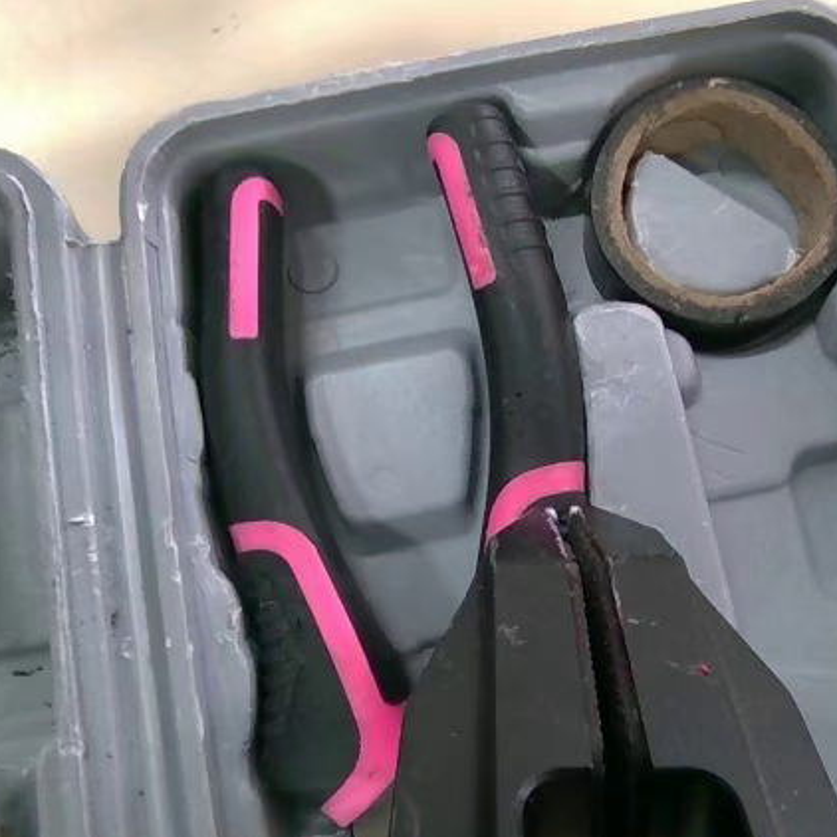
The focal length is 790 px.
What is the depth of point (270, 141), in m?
0.122
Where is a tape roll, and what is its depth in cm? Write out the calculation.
Pixel: (691, 114)
Edges: (626, 109), (819, 303)
Size in pixels = √((819 − 626)² + (303 − 109)²) = 274 px
Actual size ≈ 4.3 cm
Distance from the camera = focal length × actual size / size in pixels = 790 × 4.3 / 274 = 12.4 cm
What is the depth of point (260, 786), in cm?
10.7
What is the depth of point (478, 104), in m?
0.121
